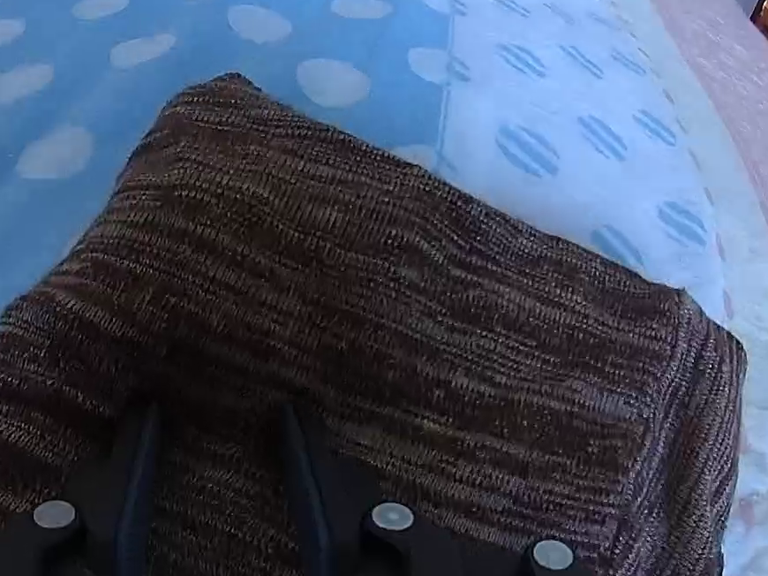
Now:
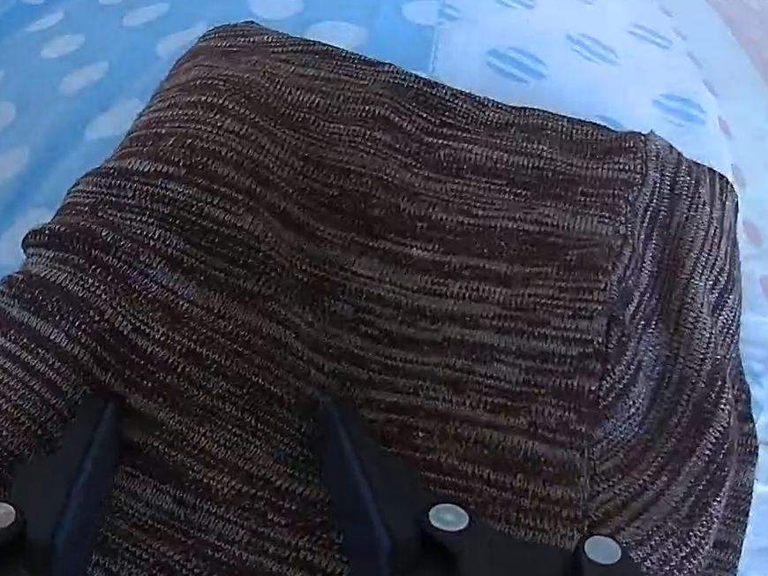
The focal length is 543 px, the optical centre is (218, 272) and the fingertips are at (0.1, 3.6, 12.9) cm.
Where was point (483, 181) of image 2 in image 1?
[512, 338]
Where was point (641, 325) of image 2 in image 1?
[644, 514]
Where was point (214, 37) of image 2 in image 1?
[197, 102]
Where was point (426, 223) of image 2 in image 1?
[444, 391]
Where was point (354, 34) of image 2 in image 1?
[354, 82]
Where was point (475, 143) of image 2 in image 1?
[507, 284]
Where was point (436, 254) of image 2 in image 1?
[449, 428]
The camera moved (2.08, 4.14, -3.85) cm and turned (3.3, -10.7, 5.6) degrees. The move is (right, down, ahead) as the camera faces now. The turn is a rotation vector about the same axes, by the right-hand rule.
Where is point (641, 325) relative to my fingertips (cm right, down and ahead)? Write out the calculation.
Same point in image 1: (644, 514)
Lens distortion: too large to triangulate
Depth ≈ 10.7 cm
Right of the camera ≈ 10.8 cm
Down from the camera ≈ 1.4 cm
From the fingertips = (right, down, depth) − fingertips = (10.8, 1.4, 10.7) − (0.1, 3.6, 12.9) = (10.7, -2.2, -2.2) cm
Would the fingertips close on that exact spot? no
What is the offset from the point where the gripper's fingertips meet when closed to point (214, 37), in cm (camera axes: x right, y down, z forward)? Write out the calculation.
Same point in image 1: (197, 102)
Lens distortion: too large to triangulate
Depth ≈ 18.2 cm
Right of the camera ≈ -0.2 cm
Down from the camera ≈ -8.4 cm
From the fingertips = (right, down, depth) − fingertips = (-0.2, -8.4, 18.2) − (0.1, 3.6, 12.9) = (-0.3, -12.0, 5.3) cm
Would the fingertips close on that exact spot? no
